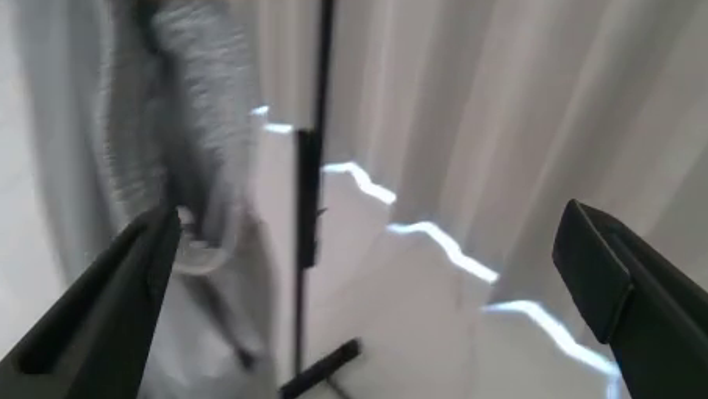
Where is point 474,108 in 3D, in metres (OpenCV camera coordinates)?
(0.318, -0.241, 1.374)

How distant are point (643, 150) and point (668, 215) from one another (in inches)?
5.62

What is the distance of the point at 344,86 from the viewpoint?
1709mm

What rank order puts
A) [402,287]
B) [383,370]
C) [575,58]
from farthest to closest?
[402,287] > [383,370] > [575,58]

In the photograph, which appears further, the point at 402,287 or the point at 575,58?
the point at 402,287

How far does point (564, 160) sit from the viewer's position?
117.0 cm

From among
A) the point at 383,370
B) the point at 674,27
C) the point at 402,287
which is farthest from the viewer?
the point at 402,287

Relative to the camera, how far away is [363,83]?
1671 mm

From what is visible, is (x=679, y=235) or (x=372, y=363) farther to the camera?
(x=372, y=363)

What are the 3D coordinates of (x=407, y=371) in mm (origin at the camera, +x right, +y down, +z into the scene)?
(136, 447, 1293)

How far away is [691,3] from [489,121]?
510 mm

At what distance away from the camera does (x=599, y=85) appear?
3.492 feet

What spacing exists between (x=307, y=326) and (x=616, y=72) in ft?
3.108

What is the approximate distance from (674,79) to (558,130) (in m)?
0.257

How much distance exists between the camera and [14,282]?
1321 millimetres

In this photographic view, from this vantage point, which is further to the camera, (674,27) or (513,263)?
(513,263)

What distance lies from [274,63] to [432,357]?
1.206 m

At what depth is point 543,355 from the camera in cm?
135.6

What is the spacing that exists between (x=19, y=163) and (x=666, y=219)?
74.75 inches

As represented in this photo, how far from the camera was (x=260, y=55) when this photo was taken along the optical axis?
1928 mm

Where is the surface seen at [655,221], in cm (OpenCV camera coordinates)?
(63.9, 4.7, 109.0)

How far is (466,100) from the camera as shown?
1.380 meters

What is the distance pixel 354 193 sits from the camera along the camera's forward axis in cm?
180.1
